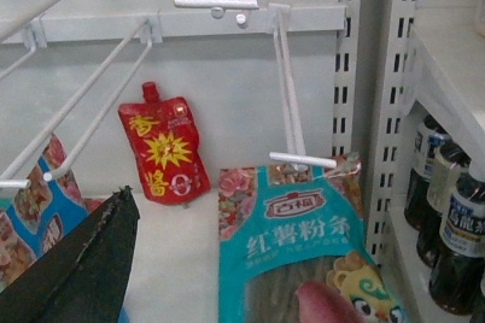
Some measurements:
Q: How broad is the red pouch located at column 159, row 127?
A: roughly 8.9 cm
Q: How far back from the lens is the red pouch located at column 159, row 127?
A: roughly 63.6 cm
